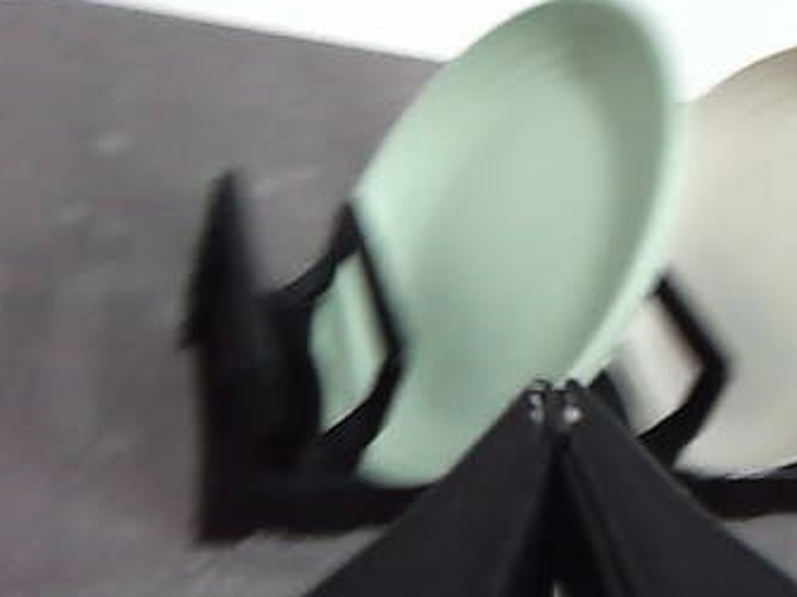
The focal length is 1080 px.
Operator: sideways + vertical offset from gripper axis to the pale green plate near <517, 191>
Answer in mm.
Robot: The in-plane displacement from the gripper axis to the pale green plate near <517, 191> amounts to 14 mm to the left and 79 mm down.
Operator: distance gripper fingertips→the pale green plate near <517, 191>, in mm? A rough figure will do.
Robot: The pale green plate near <517, 191> is 309 mm away.
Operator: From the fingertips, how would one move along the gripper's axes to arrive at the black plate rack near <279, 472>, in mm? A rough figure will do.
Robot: Looks like 96 mm to the left, 151 mm down and 207 mm forward.
